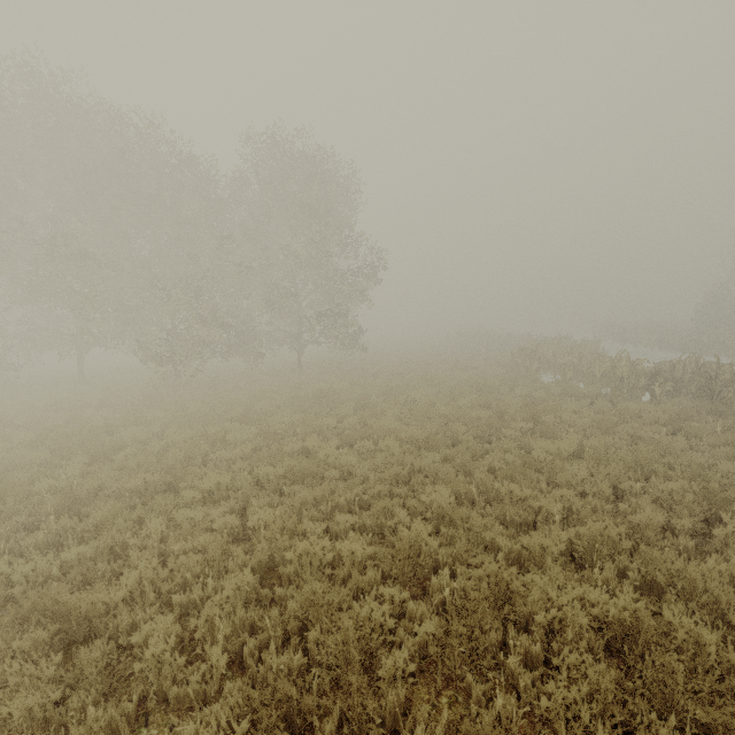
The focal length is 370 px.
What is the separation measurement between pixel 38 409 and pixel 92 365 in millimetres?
18349

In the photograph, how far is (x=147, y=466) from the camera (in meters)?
9.20

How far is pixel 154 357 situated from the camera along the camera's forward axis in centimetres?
1847

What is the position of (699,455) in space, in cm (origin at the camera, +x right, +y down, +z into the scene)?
(747, 197, 826)

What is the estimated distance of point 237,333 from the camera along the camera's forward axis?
893 inches

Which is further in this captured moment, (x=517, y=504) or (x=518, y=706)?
(x=517, y=504)

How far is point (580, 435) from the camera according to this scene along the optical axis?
1027 centimetres

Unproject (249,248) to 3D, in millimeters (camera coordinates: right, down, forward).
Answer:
(-7532, -7606, 23516)

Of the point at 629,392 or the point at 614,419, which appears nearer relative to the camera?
the point at 614,419

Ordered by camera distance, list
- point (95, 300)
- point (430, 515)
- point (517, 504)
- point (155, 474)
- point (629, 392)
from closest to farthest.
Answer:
point (430, 515) → point (517, 504) → point (155, 474) → point (629, 392) → point (95, 300)

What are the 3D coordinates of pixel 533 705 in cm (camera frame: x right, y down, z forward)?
(161, 328, 356)

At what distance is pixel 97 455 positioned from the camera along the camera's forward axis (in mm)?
10094

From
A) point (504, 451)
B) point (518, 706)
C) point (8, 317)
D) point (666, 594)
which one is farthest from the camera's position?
point (8, 317)

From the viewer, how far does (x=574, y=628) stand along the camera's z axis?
13.1 feet

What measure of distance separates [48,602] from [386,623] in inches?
159

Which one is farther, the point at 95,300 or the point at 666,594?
the point at 95,300

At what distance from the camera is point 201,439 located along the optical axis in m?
10.9

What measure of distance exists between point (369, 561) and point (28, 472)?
9.24 m

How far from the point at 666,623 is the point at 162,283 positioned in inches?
929

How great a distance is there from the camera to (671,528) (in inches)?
245

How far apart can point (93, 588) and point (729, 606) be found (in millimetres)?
7842

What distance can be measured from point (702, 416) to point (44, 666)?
15534 mm
